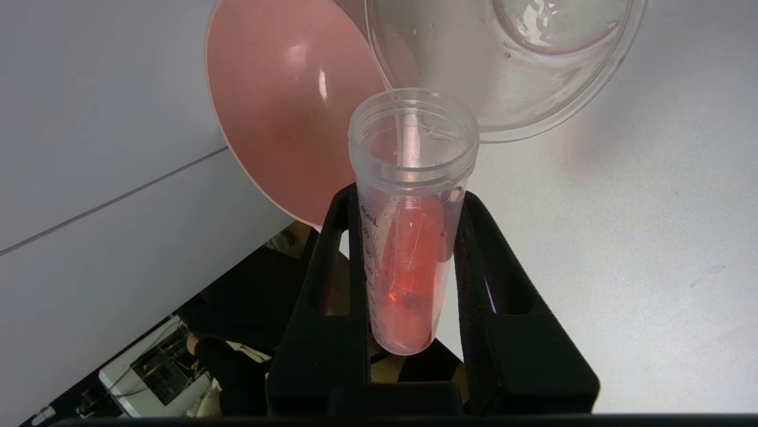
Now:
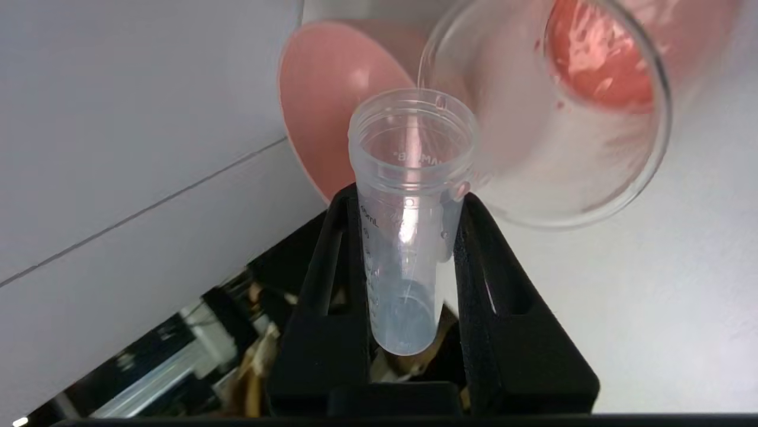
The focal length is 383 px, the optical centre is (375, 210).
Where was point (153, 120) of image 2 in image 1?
[54, 118]
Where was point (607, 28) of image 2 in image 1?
out of view
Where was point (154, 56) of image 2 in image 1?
[54, 36]
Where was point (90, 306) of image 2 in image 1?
out of view
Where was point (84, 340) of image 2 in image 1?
out of view
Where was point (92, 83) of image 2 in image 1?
out of view
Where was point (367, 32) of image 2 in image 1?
out of view
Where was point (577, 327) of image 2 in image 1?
hidden
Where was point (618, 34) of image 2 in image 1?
out of view
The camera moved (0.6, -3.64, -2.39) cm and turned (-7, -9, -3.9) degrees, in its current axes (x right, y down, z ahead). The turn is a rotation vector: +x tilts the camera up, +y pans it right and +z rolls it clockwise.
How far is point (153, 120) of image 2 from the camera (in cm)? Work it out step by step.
Match in image 1: (54, 118)
Lens distortion: small
Corrected for the turn = (54, 118) rotated by (7, 9, 3.9) degrees = (143, 61)
Parallax in y = 61 - 120 = -59 px
Pixels from centre = 61 - 210 = -149 px
Depth = (focal length × move down - pixels from centre × move ahead) / parallax = (383 × (-3.64) - (-149) × (-2.39)) / (-59) = (-1394.12 - 356.11) / (-59) = -1750.23 / (-59) = 29.7 cm
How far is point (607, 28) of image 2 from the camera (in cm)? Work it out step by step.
Match in image 1: out of view, so can't triangulate
Depth by eye ≈ 18.0 cm
